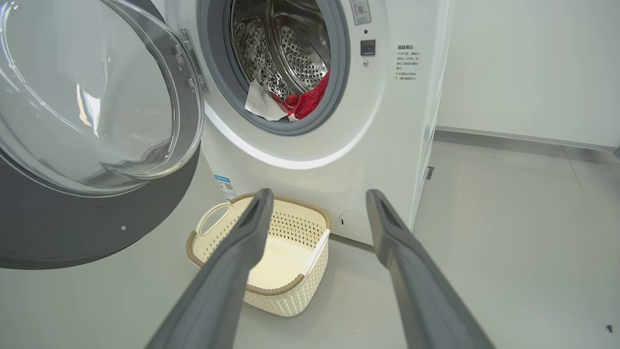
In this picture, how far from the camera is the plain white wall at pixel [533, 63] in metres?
Looks like 0.649 metres.

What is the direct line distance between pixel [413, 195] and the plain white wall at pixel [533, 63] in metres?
The distance is about 0.624 metres.

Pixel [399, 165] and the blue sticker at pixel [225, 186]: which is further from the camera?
The blue sticker at pixel [225, 186] sits farther back.

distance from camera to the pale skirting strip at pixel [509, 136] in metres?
It's about 0.796 metres away.

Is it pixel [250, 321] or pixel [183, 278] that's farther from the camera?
Pixel [183, 278] is deeper.

